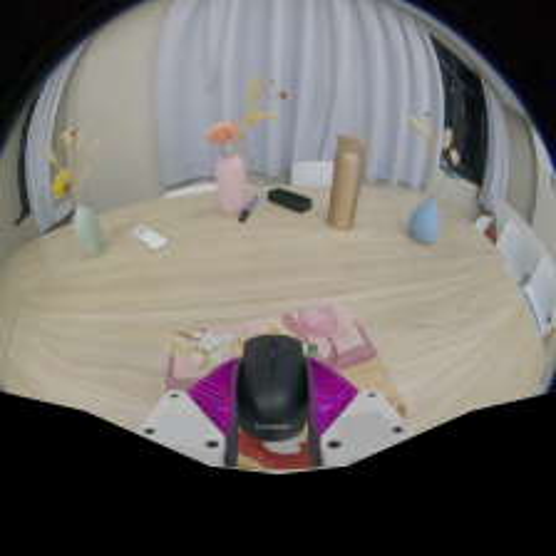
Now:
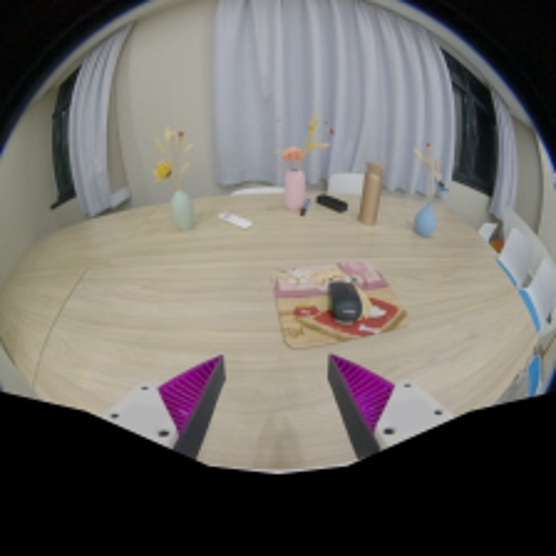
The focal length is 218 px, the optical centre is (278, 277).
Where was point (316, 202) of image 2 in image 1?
[267, 199]
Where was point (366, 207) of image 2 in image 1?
[338, 202]
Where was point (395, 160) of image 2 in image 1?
[375, 144]
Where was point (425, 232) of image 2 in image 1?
[426, 236]
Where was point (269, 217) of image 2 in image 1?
[195, 228]
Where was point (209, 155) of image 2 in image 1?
[151, 151]
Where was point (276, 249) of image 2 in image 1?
[187, 287]
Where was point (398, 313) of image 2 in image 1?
hidden
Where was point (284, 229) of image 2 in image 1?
[209, 248]
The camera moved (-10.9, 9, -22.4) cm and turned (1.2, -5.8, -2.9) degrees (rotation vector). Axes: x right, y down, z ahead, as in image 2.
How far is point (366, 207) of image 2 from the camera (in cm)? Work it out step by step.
In image 1: (338, 202)
Lens distortion: too large to triangulate
Estimated depth: about 65.3 cm
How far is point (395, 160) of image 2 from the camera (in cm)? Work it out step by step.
In image 1: (375, 144)
Lens distortion: too large to triangulate
Estimated depth: about 108.1 cm
